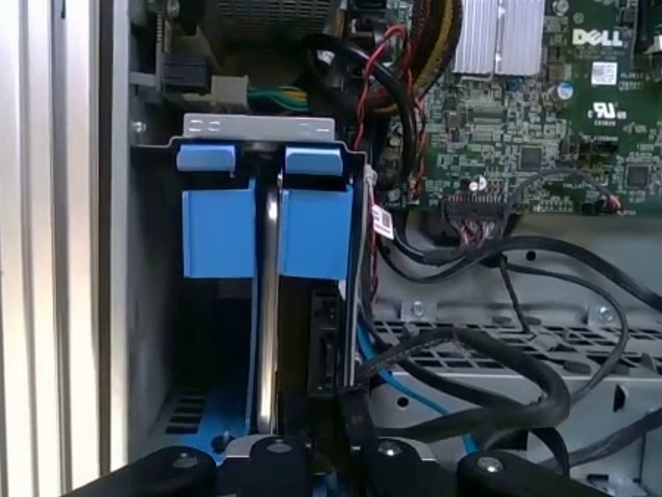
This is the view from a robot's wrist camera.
pixel of the black connector:
x=325, y=346
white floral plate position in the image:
No white floral plate in view.
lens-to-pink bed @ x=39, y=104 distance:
Not found.
